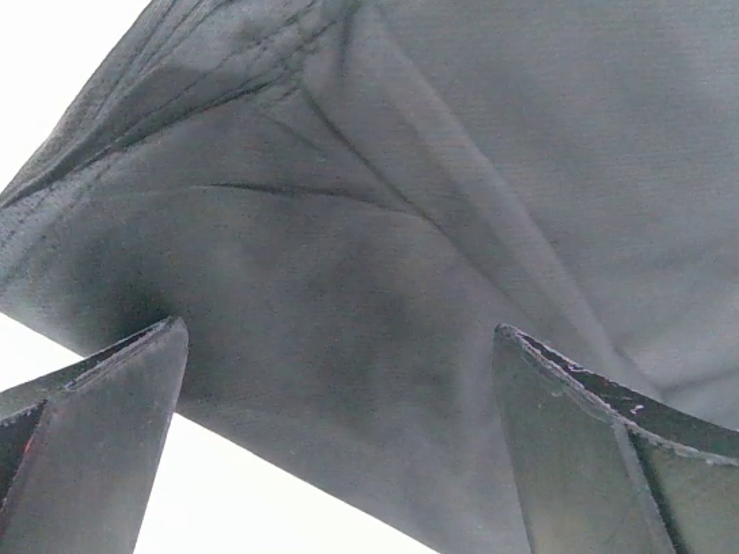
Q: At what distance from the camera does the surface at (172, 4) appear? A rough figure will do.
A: 120 millimeters.
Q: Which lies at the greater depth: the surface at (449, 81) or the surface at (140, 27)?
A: The surface at (449, 81).
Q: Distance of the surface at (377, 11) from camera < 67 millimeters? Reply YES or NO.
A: NO.
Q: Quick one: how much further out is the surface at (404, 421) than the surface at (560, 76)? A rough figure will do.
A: 43 millimeters.
